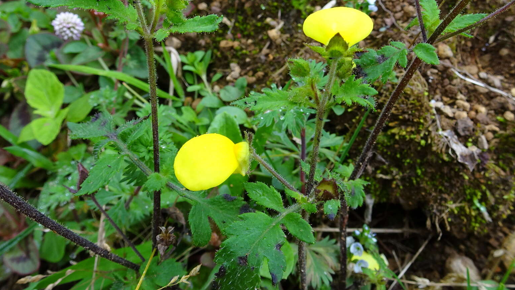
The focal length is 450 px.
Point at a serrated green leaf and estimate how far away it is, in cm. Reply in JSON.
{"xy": [85, 2], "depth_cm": 13.0}
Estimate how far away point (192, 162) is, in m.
0.129
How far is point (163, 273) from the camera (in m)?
0.168
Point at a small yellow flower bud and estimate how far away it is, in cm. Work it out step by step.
Location: (210, 161)
Edges: (174, 170), (249, 151)
Apparent size = √((249 - 174)² + (170 - 151)²) = 77 px
Physical size ≈ 2.2 cm
Depth = focal length · physical size / apparent size = 450 · 2.2 / 77 = 12.9 cm
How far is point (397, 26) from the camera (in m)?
0.230
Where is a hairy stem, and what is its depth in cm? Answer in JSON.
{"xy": [153, 100], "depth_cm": 15.0}
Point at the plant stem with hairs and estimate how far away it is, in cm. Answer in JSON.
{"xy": [408, 76], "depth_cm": 15.5}
